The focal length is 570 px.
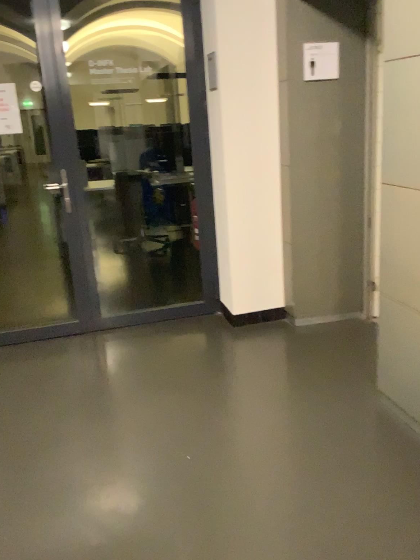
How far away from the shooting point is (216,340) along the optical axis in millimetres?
3721

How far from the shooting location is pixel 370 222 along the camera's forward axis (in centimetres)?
369

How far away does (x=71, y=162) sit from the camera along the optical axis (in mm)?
3756

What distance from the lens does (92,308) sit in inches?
159

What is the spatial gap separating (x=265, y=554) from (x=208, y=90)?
9.20ft

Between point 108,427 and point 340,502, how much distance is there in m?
1.17

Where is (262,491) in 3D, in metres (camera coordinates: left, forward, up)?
(-0.20, 2.22, -0.82)

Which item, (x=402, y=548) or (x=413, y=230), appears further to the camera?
(x=413, y=230)

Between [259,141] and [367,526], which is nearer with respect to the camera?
[367,526]

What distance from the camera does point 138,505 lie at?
2.20 m

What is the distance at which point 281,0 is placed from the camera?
3354 millimetres

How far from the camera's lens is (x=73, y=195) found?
12.5 feet

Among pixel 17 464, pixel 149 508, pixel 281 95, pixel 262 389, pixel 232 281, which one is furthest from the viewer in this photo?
pixel 232 281

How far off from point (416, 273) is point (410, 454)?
29.9 inches

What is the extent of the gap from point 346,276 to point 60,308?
214cm

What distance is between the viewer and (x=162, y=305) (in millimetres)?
4256

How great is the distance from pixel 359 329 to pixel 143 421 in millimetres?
1702

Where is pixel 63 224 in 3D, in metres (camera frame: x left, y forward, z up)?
(1.00, 3.88, 0.37)

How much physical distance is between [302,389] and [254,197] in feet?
4.53

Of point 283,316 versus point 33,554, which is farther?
point 283,316

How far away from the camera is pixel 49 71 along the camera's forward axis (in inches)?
141

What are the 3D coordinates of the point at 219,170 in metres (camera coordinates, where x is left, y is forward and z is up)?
(-0.06, 3.68, 0.71)

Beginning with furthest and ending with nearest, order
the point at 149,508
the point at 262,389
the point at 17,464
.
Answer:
the point at 262,389 → the point at 17,464 → the point at 149,508
